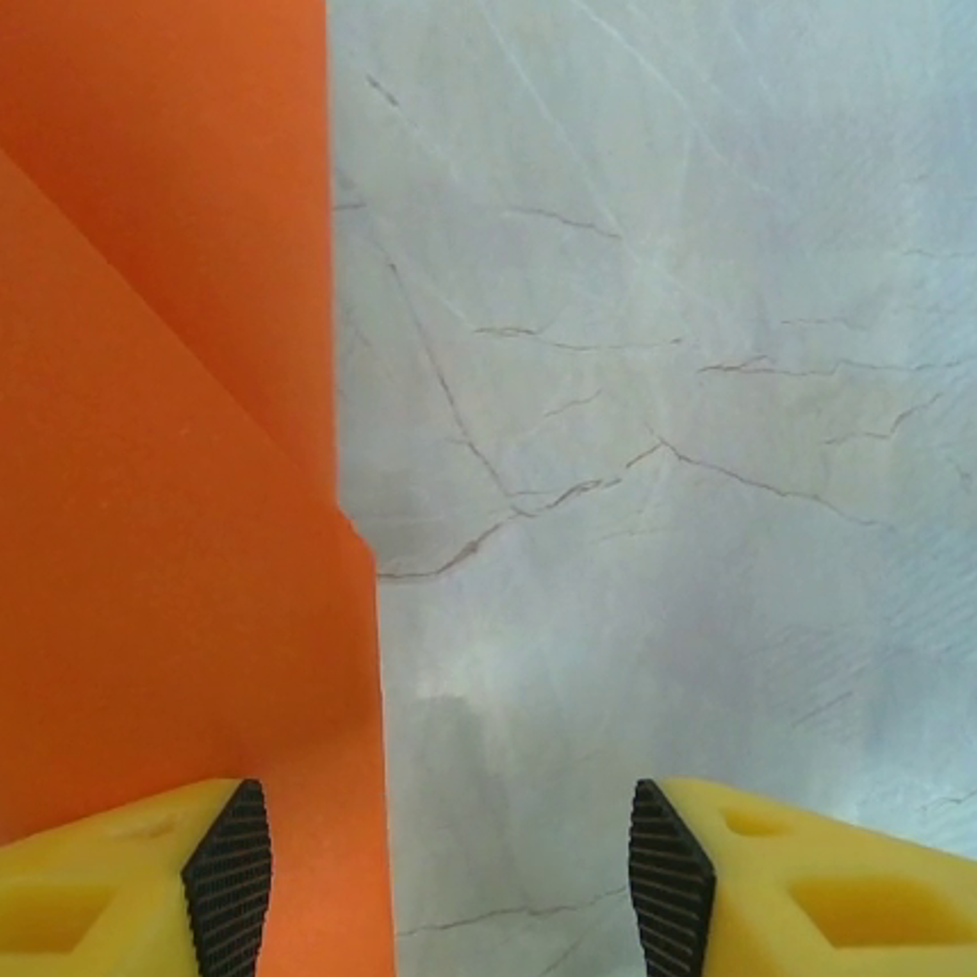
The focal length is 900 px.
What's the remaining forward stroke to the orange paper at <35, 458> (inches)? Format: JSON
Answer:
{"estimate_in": 0.5}
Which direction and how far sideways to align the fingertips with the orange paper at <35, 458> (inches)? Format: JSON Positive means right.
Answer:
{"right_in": -1.6}
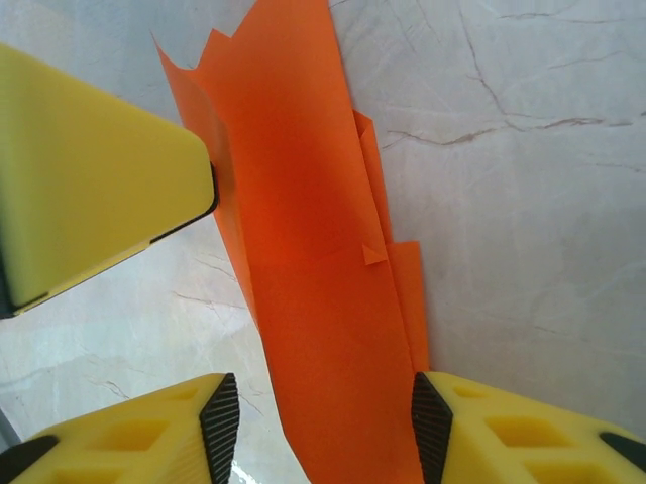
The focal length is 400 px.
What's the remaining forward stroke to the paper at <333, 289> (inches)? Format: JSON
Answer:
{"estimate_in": 1.4}
